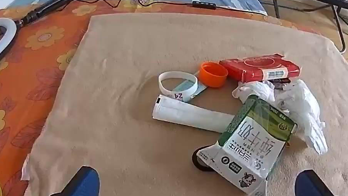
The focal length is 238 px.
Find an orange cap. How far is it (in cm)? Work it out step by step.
Position in the image: (212, 74)
Edges: (198, 70), (226, 79)
Size in the image = sqrt((226 - 198)^2 + (79 - 70)^2) = 29 px
Actual size: about 4.7 cm
Distance from the camera = focal length * actual size / size in the image = 238 * 4.7 / 29 = 38.6 cm
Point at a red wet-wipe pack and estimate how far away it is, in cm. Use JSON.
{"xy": [260, 67], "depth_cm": 38.9}
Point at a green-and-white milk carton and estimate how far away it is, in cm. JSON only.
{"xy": [249, 146], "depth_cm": 27.7}
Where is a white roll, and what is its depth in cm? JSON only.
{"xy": [185, 113], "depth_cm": 32.6}
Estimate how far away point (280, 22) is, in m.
0.683
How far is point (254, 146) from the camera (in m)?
0.278
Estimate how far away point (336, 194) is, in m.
0.279
